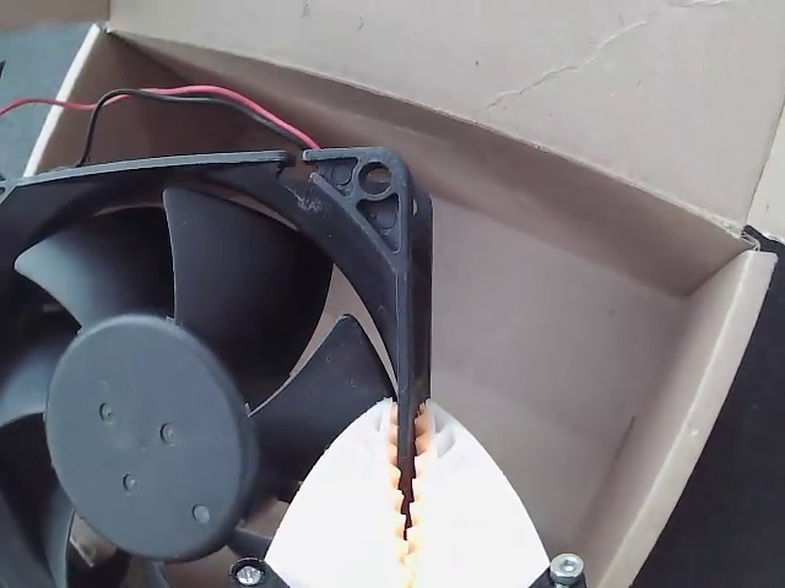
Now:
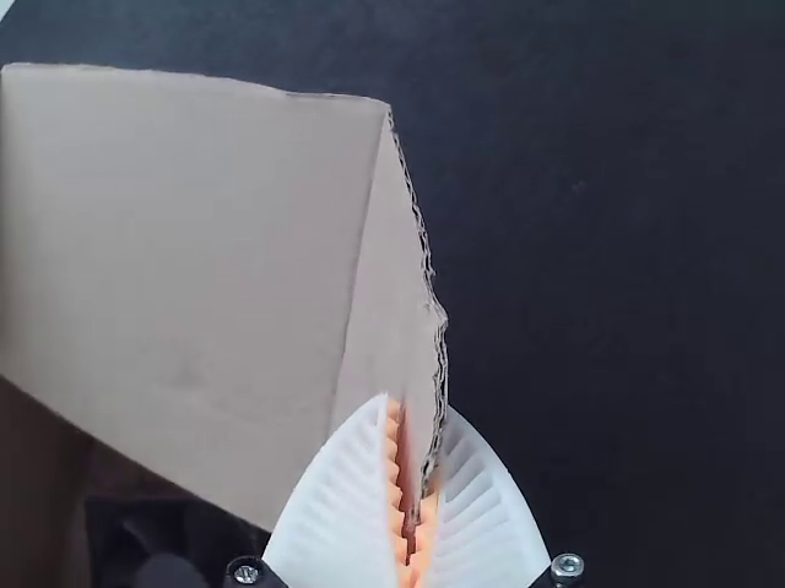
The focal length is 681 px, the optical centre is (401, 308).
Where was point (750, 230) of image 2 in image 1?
out of view
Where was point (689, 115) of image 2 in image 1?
out of view
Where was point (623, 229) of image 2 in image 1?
out of view
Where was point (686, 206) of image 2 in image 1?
out of view
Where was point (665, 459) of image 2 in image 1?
out of view
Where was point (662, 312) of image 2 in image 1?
out of view
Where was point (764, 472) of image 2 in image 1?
out of view
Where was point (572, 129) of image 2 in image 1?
out of view
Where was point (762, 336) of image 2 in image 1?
out of view
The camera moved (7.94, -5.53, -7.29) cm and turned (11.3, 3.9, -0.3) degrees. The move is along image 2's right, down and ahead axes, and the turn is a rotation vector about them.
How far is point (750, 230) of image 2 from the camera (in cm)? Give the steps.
Same point in image 1: out of view, so can't triangulate
Depth by eye ≈ 27.0 cm
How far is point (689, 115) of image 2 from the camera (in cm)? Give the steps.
Same point in image 1: out of view, so can't triangulate
Depth by eye ≈ 29.4 cm
